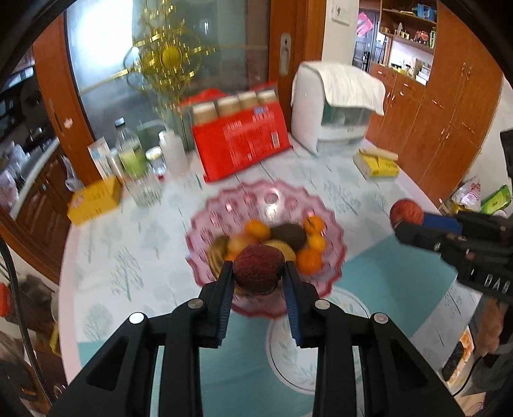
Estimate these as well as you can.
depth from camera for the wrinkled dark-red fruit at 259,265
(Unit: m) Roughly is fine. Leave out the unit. 0.10
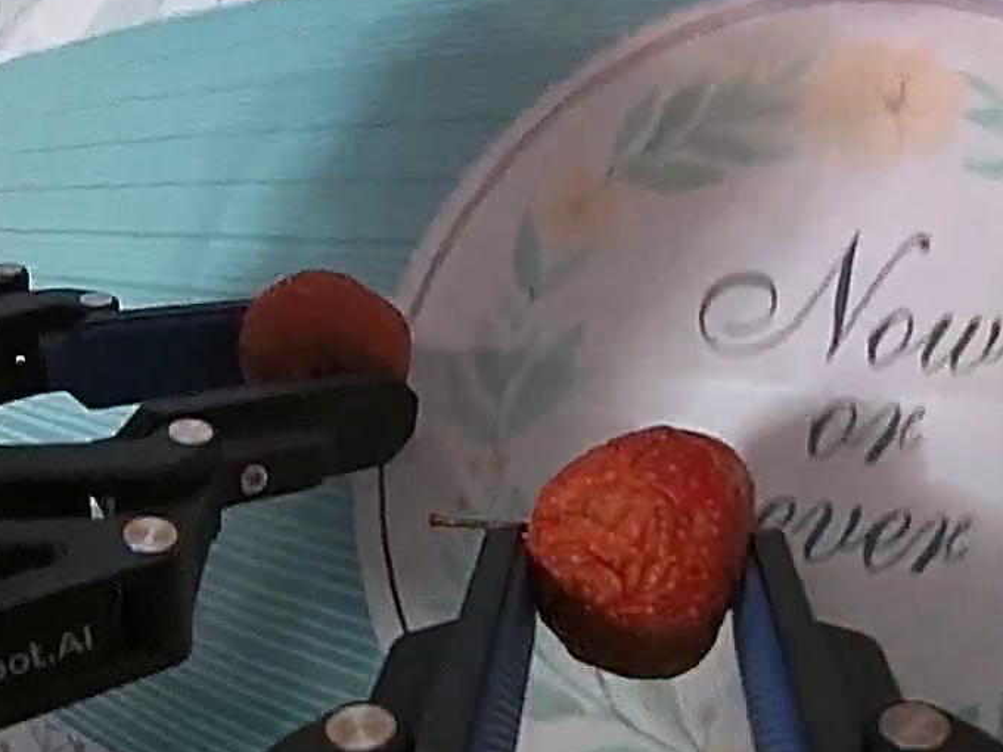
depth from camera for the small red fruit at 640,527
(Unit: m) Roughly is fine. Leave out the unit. 0.10
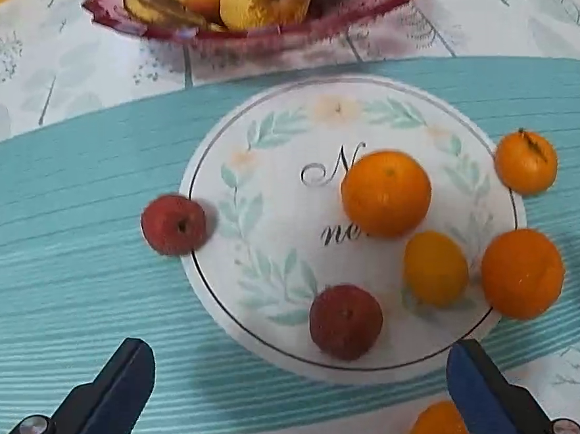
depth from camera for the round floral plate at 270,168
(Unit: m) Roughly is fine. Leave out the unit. 0.24
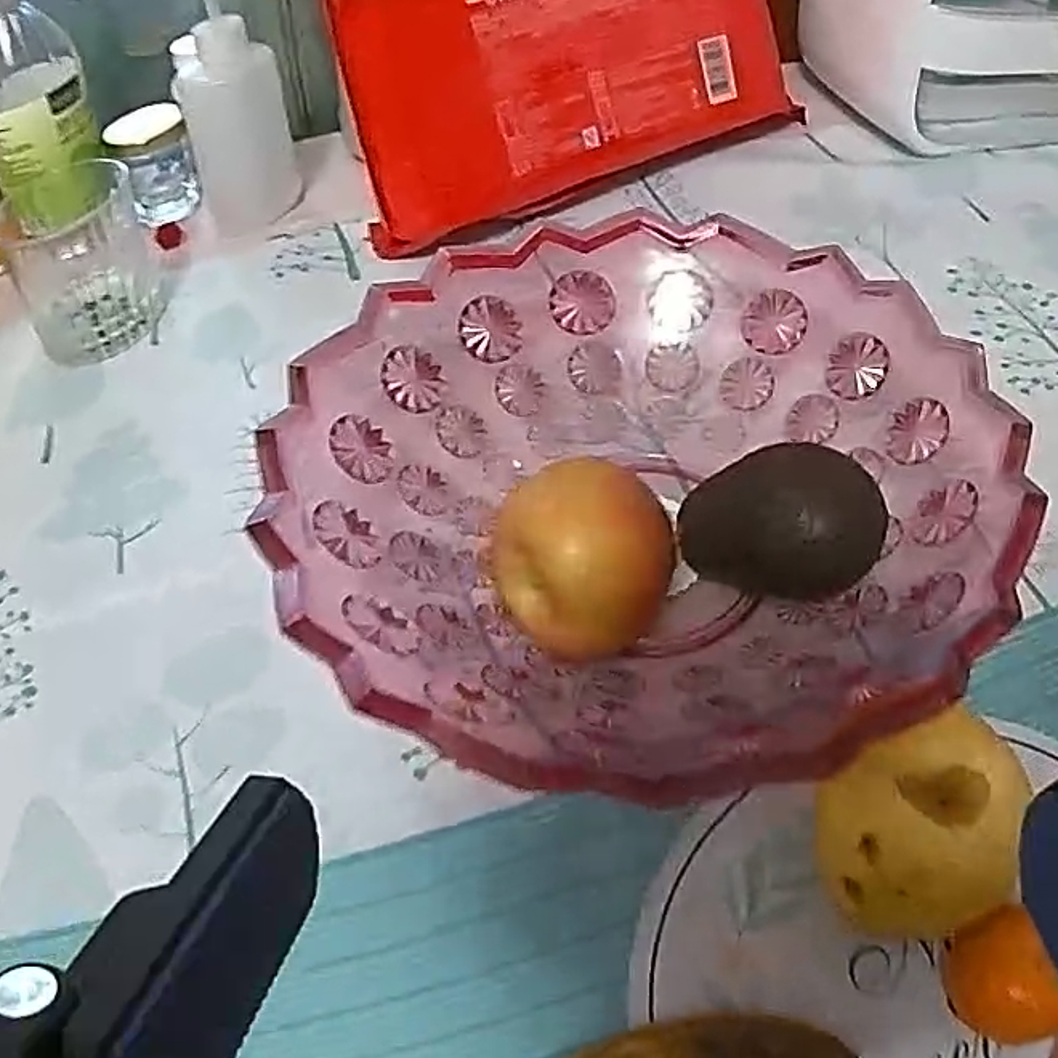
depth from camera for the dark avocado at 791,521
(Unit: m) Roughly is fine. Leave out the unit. 0.33
